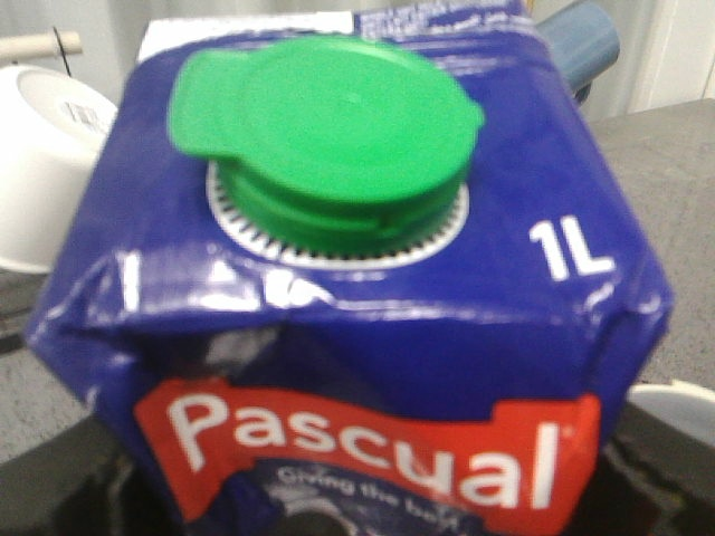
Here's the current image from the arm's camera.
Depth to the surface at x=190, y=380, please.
6.1 cm
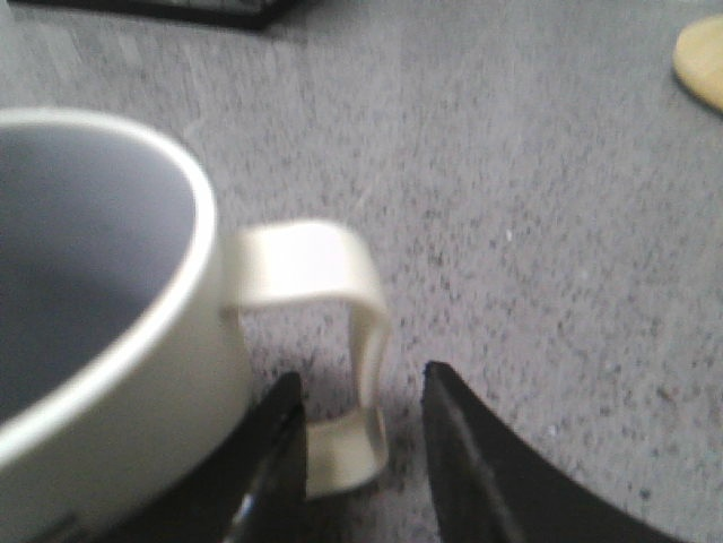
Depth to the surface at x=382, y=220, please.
20.4 cm
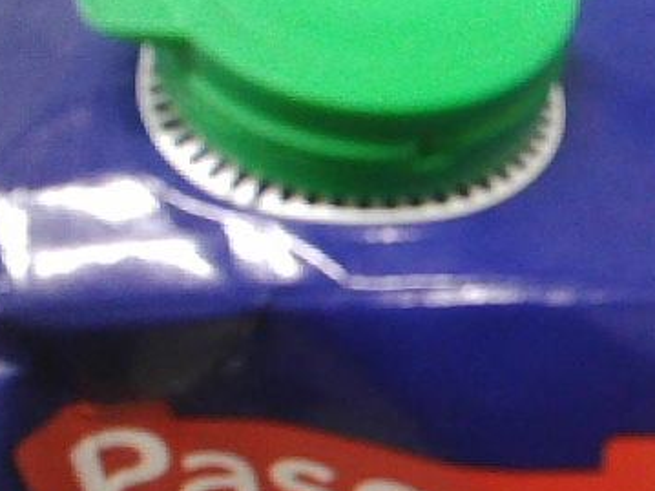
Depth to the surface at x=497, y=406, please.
6.2 cm
